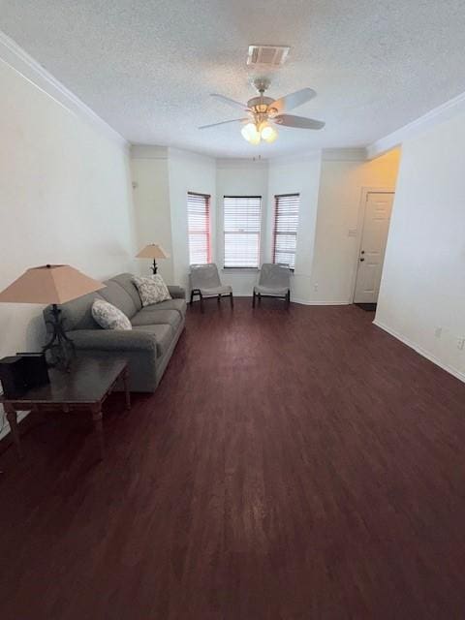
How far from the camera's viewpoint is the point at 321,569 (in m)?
1.28

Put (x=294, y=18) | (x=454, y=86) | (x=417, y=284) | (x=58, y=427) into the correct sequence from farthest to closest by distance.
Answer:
(x=417, y=284) → (x=454, y=86) → (x=58, y=427) → (x=294, y=18)

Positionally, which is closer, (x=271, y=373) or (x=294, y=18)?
(x=294, y=18)

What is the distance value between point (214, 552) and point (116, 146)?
4657 millimetres

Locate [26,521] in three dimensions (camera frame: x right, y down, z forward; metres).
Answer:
(-1.06, 1.09, 1.46)

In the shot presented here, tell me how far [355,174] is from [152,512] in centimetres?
531

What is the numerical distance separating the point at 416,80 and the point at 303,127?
3.20ft

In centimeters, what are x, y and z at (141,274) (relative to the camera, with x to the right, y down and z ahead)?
(-160, -63, 504)

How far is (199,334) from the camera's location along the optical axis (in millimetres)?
3971

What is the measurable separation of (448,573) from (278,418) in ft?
3.95

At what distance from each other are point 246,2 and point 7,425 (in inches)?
121

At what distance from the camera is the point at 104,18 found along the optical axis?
1.73 m

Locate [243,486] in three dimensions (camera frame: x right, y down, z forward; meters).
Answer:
(0.07, 1.04, 1.68)

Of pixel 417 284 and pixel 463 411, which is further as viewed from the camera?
pixel 417 284

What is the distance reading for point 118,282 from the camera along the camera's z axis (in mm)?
3605

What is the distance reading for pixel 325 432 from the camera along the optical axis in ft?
6.97

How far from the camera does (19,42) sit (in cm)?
195

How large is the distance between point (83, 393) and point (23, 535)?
2.29 ft

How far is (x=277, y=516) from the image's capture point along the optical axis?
4.95 feet

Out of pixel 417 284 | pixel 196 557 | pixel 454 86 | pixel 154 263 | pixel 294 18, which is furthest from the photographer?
pixel 154 263

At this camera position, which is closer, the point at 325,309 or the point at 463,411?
the point at 463,411

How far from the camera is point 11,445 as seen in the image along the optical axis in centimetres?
195

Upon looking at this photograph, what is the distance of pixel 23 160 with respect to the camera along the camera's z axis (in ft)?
7.16
